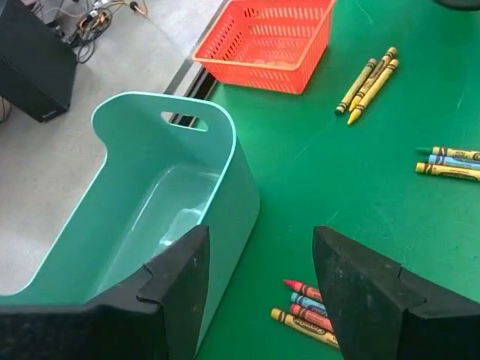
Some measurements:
The yellow crayon at (442,170) is positioned to the gripper's right.
Counting only the direction the gripper points, the blue crayon at (313,305) is ahead of the jaw tips by 13 centimetres.
The off-center distance of the blue crayon at (313,305) from the gripper centerline is 6 centimetres right.
Of the orange basket at (262,46) and the teal bin at (173,184), the manipulator's fingertips sit nearer to the teal bin.
